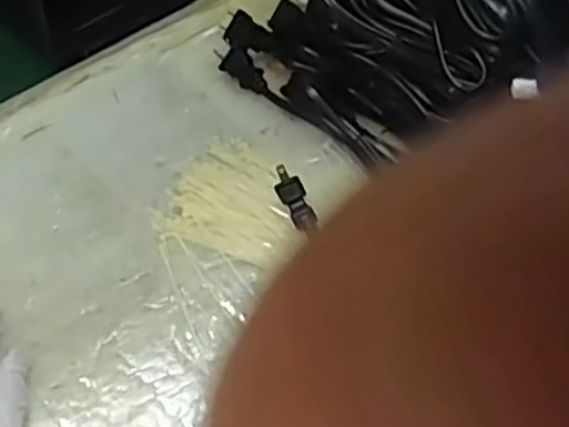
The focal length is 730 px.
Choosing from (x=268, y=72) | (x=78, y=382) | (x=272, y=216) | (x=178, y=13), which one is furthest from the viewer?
(x=178, y=13)

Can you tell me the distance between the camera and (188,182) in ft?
1.67

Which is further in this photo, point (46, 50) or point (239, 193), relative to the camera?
point (46, 50)

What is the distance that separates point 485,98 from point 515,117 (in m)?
0.02

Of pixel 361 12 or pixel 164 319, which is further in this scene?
pixel 361 12

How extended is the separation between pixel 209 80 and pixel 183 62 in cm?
2.7

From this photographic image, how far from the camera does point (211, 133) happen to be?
55.0 centimetres

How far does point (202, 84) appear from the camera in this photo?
0.58 meters

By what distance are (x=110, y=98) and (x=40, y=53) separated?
3.28 inches

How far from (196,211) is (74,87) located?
0.16m

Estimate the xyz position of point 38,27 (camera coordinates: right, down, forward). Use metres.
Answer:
(-0.196, -0.148, 0.579)

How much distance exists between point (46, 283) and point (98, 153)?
11.2cm

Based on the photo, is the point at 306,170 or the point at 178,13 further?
the point at 178,13

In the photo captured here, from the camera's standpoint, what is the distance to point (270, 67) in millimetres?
578

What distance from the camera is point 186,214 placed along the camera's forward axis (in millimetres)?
497

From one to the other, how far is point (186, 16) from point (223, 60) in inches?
3.14

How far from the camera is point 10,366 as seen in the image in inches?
16.28

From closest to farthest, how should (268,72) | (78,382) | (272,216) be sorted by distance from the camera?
1. (78,382)
2. (272,216)
3. (268,72)

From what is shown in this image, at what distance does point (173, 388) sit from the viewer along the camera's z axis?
1.420 feet

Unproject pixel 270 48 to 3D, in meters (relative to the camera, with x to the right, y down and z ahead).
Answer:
(-0.012, -0.130, 0.582)

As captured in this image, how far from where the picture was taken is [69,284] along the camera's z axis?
0.47 metres

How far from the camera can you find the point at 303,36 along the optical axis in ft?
1.81

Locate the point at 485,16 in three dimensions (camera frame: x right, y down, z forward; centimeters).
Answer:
(12.5, -12.3, 46.7)
